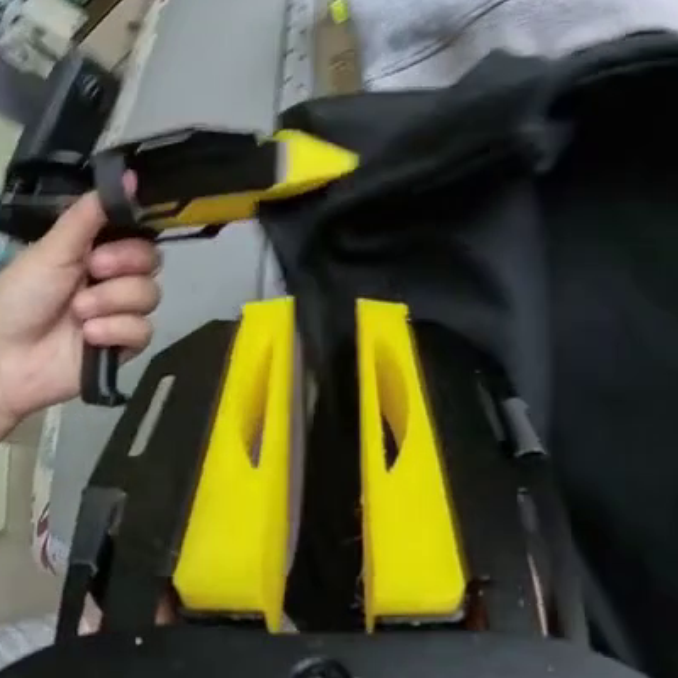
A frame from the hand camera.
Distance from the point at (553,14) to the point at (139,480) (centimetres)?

33 centimetres

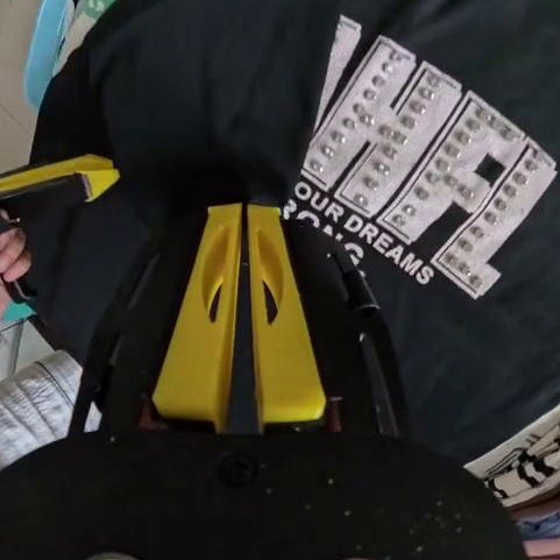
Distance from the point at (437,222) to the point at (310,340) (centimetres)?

15 centimetres

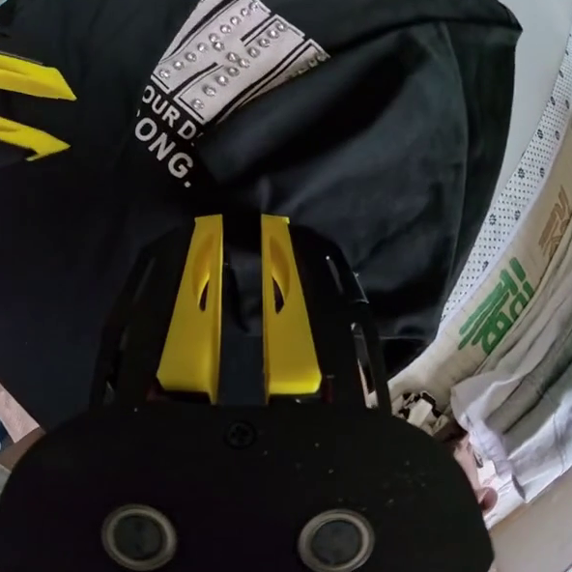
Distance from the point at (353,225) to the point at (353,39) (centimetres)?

13 centimetres

